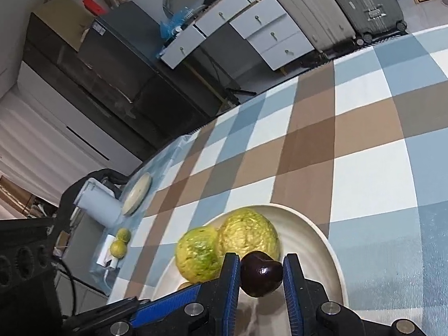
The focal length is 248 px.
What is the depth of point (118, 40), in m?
1.396
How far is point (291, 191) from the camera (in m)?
0.224
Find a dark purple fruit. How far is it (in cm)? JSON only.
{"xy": [260, 275], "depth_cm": 12.7}
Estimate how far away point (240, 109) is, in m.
0.434
